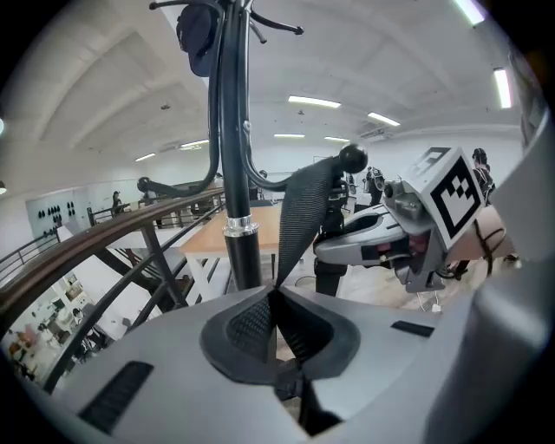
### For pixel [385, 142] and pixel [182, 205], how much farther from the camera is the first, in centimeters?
311.7 cm

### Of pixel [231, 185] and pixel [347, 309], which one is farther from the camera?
pixel [231, 185]

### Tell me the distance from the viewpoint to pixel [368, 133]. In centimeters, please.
406.9 cm

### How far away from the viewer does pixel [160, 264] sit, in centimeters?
52.1 cm

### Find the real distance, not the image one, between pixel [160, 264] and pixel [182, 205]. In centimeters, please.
45.5 cm

